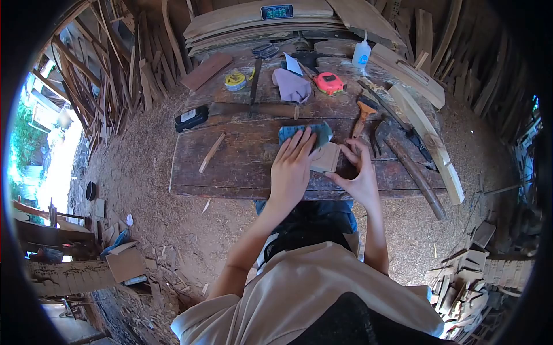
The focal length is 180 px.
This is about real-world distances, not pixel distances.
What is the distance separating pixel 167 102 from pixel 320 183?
6.252 feet

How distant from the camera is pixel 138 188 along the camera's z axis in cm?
132.2

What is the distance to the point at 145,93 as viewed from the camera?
1.426 m

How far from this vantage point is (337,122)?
40.4 cm

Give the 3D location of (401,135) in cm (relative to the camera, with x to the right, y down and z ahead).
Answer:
(33.2, -10.8, 38.4)

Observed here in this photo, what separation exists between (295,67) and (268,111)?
169 millimetres

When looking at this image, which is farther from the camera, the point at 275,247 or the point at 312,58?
the point at 312,58

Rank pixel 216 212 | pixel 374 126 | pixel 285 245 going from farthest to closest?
1. pixel 216 212
2. pixel 285 245
3. pixel 374 126

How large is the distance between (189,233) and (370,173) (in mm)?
1354

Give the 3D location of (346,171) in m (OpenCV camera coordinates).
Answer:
(0.151, -0.008, 0.379)

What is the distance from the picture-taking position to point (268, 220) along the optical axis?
333 millimetres

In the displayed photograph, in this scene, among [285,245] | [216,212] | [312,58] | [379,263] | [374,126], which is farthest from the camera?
[216,212]

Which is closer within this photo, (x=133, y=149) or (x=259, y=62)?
(x=259, y=62)

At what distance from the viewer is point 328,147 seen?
1.139 ft

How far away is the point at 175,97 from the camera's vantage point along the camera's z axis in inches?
59.78

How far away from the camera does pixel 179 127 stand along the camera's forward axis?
0.423 meters

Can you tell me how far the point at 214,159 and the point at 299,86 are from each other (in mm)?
280

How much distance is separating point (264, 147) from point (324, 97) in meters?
0.209

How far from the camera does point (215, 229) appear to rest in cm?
122.3

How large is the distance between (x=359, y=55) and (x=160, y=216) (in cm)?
169.5

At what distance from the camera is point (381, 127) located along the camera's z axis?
0.360 metres

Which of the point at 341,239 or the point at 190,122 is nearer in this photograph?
the point at 190,122

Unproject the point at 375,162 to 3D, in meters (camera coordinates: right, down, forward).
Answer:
(0.228, -0.032, 0.376)
